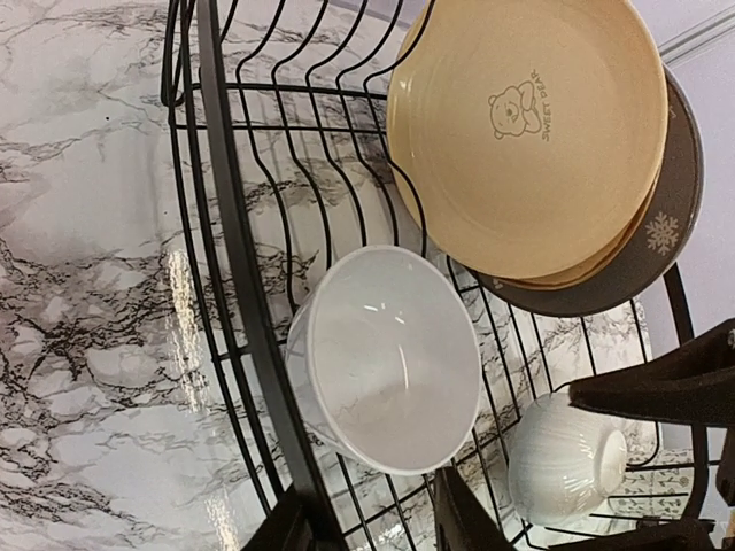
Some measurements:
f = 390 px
Dragging the white bowl at <570, 450> to the right in the image: toward the centre or away from the centre?
=> Away from the centre.
If a hook dragged the dark grey plate at <651, 251> horizontally until it lined up with the picture's centre, would it move right or left?
=> Left.
